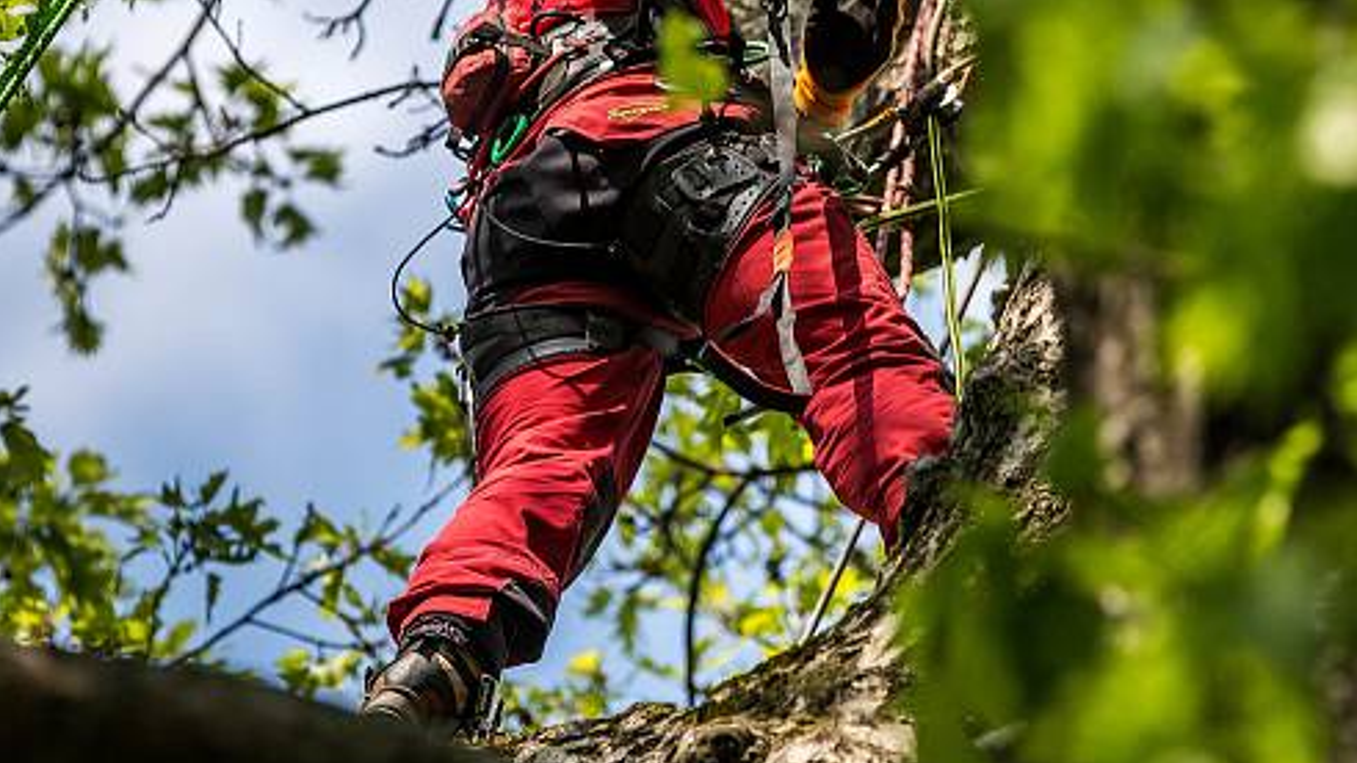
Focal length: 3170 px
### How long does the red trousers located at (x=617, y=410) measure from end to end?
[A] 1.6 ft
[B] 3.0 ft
B

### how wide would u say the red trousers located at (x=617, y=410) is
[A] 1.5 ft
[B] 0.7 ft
A

